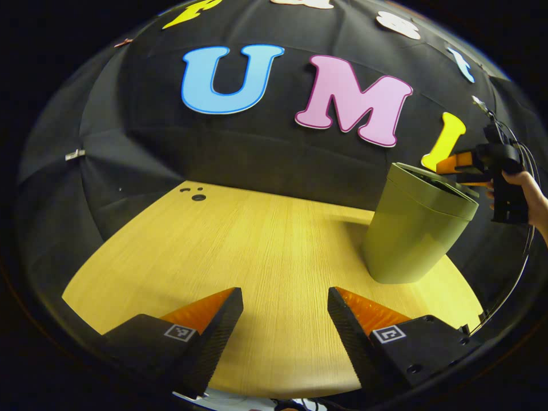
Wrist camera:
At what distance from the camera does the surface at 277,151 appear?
The surface at 277,151 sits about 590 mm away.

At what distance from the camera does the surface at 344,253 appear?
The surface at 344,253 sits about 478 mm away.

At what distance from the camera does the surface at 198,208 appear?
The surface at 198,208 sits about 592 mm away.

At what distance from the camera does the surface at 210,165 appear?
The surface at 210,165 sits about 654 mm away.

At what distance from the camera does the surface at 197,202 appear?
The surface at 197,202 sits about 622 mm away.

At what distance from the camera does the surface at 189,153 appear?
The surface at 189,153 sits about 622 mm away.

